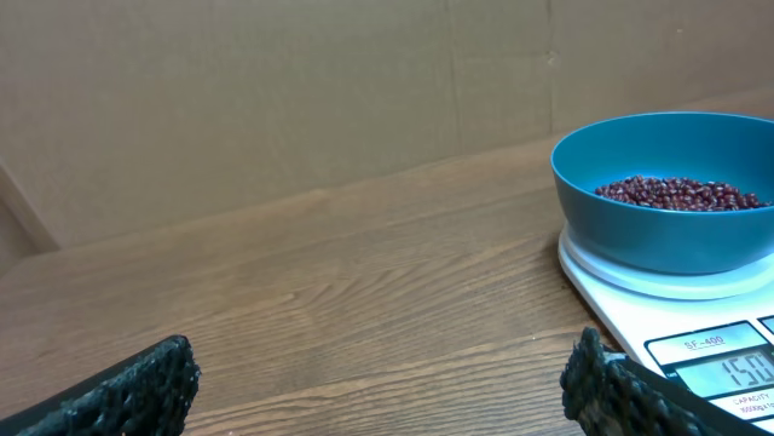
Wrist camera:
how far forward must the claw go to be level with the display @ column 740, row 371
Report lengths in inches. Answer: The display @ column 740, row 371 is 3.7 in ahead.
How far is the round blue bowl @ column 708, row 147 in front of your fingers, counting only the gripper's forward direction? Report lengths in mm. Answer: The round blue bowl @ column 708, row 147: 254 mm.
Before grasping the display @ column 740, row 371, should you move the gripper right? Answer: Yes
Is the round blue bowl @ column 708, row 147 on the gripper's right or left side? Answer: It's right for the round blue bowl @ column 708, row 147.
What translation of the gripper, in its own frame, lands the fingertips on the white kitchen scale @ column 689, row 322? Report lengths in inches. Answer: The gripper should go 7.8 in to the right, 4.0 in down and 5.1 in forward.
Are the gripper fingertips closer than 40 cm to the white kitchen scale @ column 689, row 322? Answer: Yes
